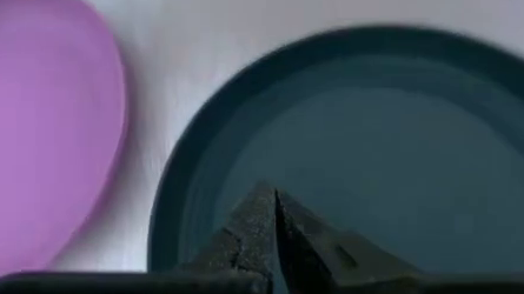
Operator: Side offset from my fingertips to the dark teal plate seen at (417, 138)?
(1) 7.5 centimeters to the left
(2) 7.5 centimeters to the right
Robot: 2
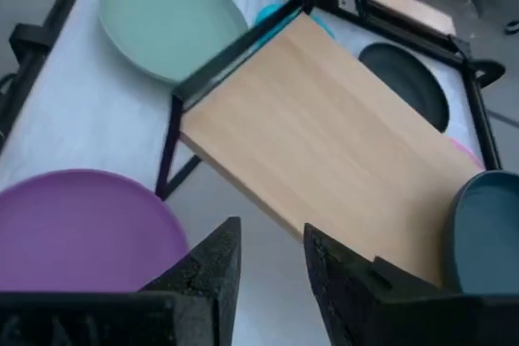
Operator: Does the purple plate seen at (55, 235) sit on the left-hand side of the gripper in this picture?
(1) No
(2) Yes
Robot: 2
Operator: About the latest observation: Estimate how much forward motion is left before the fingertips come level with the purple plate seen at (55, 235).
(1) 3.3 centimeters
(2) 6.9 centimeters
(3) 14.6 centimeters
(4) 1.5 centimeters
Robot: 3
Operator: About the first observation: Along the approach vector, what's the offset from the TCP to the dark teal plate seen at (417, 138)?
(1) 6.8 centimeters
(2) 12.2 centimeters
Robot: 1
